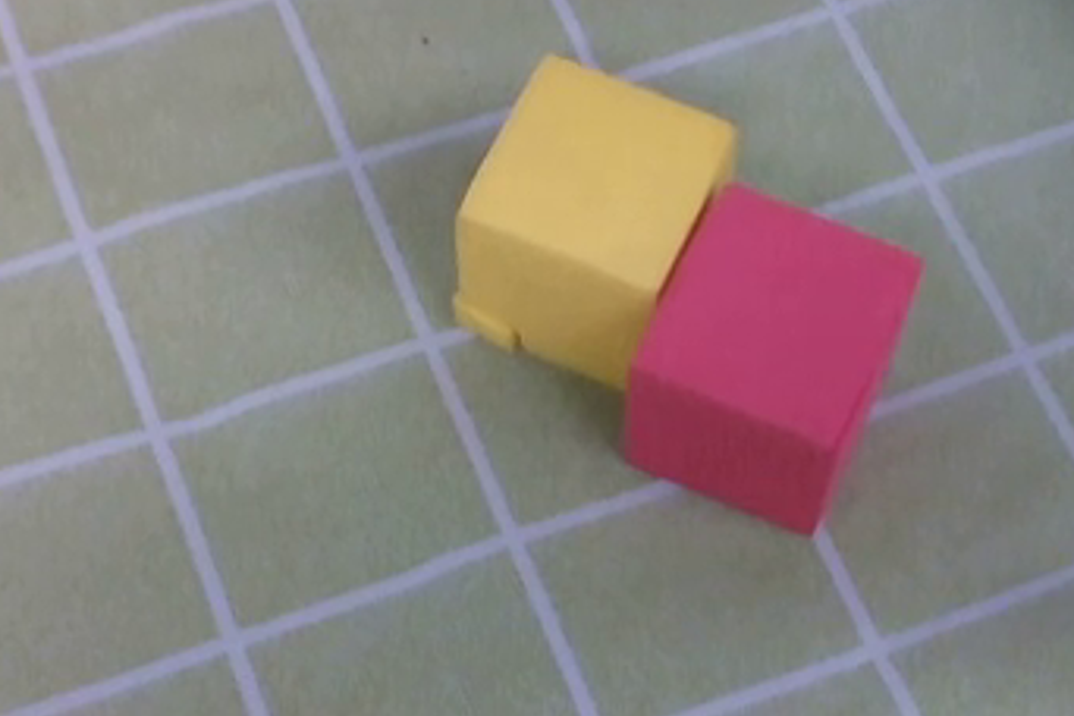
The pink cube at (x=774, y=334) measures 1.5 in across.
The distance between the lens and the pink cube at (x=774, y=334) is 11.9 in.
